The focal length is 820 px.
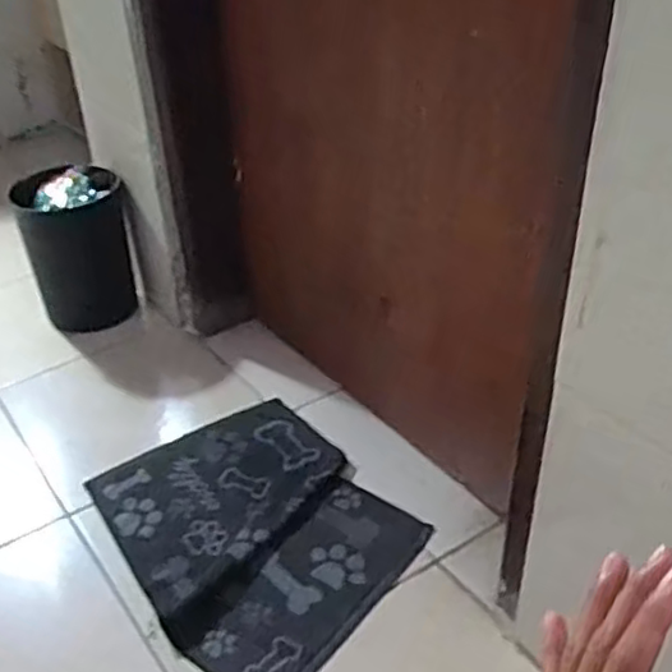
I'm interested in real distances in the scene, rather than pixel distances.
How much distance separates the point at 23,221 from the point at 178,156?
17.60 inches

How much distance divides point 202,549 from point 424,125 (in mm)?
673

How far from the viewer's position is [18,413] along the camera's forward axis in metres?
1.556

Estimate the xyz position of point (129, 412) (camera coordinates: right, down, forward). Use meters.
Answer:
(-0.423, 0.156, 1.641)

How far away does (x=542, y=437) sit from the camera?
2.837ft

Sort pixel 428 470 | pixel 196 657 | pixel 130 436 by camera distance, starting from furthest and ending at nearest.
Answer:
pixel 130 436, pixel 428 470, pixel 196 657

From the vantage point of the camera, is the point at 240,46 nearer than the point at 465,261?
No

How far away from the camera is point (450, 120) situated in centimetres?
102.6

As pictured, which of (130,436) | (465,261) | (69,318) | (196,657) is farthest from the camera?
(69,318)

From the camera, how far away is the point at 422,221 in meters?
1.168

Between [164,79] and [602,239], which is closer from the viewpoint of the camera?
[602,239]

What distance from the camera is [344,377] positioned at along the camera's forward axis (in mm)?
1479

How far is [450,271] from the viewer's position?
1168 mm

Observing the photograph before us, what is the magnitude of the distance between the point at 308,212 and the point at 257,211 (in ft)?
0.657

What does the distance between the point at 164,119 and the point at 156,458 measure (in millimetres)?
601

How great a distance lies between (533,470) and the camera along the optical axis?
89.5 centimetres

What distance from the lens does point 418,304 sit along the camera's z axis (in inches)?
48.77

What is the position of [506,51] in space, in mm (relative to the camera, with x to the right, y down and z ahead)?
(184, -307, 933)

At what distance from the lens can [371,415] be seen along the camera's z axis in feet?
4.628

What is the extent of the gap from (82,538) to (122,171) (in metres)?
0.872

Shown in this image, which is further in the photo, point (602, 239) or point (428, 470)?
point (428, 470)

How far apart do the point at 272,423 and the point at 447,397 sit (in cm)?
33.2

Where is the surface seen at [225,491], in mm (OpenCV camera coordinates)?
(-177, 249, 1284)
